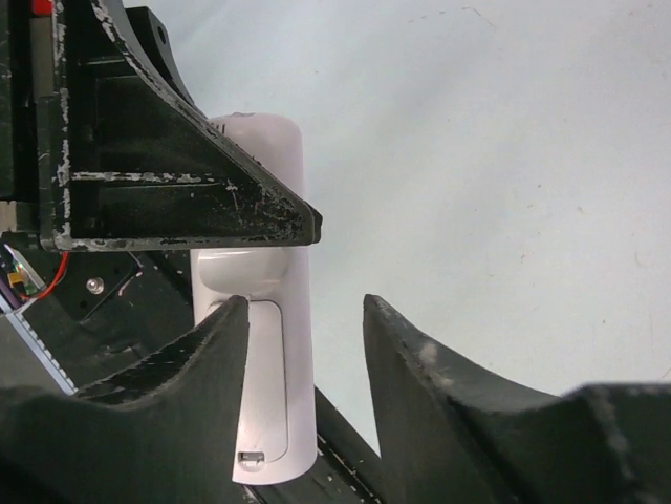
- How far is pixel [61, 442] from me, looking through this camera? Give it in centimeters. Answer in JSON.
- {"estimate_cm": 4.1}
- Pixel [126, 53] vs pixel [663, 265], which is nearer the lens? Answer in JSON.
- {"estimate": "pixel [126, 53]"}
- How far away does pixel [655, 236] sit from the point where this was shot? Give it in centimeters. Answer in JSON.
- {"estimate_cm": 35.5}
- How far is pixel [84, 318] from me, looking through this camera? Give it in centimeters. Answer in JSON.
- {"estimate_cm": 36.6}
